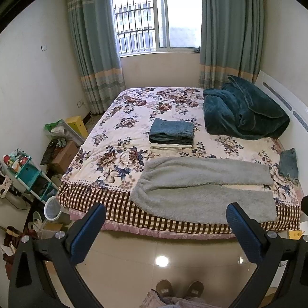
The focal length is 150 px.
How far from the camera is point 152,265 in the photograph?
0.83 m

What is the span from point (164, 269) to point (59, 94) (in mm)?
2279

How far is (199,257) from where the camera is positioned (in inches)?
33.29

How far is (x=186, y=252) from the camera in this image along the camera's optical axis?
88.9 cm

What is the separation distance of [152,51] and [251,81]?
4.930 ft

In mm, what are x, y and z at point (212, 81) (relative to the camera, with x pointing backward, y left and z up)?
(-1660, -774, 1005)

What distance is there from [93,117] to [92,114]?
6.8cm

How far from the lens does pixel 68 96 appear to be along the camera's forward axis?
5.627ft

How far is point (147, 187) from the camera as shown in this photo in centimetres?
76.8

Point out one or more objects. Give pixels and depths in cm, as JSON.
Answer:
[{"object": "floral-sheeted bed", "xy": [126, 151], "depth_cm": 100.3}]

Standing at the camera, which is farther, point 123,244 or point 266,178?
point 123,244

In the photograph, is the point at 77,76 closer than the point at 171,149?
No

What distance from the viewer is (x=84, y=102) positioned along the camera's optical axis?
6.914 ft

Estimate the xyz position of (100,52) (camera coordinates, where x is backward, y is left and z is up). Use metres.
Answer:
(-1.466, 0.759, 1.374)

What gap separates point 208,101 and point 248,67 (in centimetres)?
106.4

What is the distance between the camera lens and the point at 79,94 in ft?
6.38

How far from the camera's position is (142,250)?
92.5 cm

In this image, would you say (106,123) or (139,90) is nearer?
(106,123)
